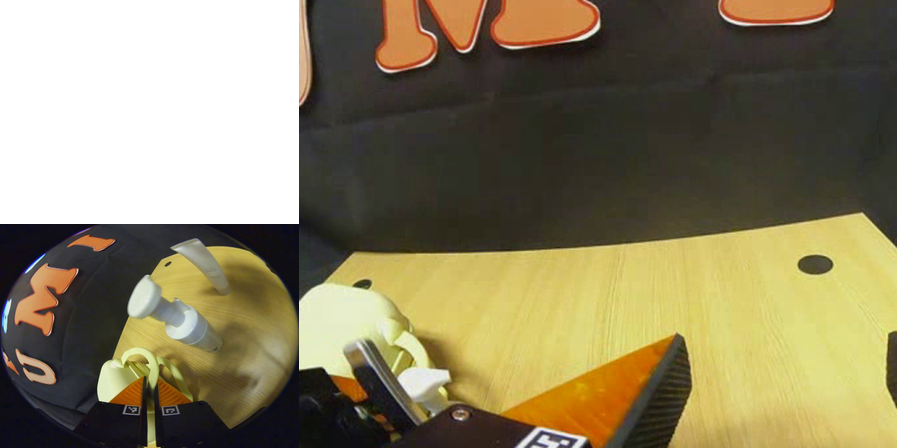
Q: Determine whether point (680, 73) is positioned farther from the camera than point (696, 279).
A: No.
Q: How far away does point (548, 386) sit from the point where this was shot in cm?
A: 48.3
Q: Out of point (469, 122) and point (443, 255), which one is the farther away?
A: point (443, 255)
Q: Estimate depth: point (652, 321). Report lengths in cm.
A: 54.9
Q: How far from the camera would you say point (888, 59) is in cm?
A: 46.5
